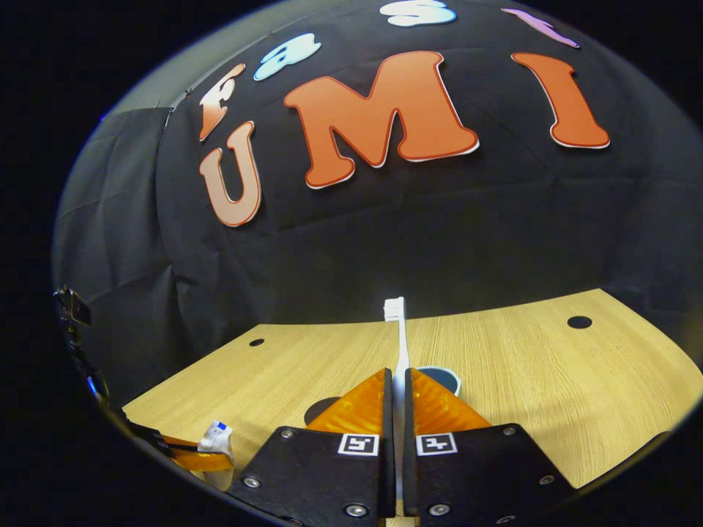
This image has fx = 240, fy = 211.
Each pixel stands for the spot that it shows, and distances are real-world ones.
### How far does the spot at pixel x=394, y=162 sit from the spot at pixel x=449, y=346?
approx. 40.2 centimeters

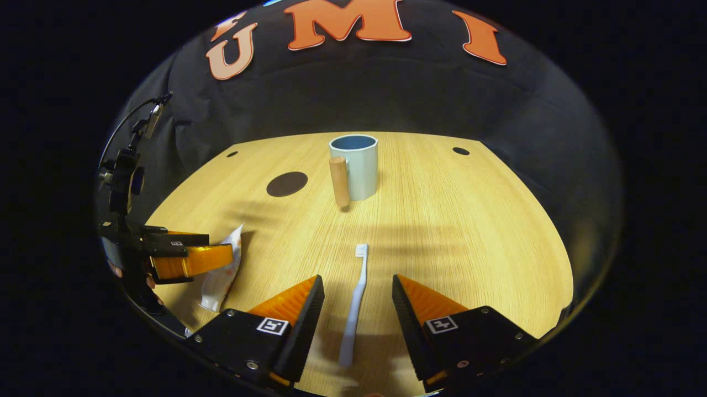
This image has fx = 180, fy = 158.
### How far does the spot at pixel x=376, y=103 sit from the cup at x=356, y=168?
approx. 37.7 centimeters

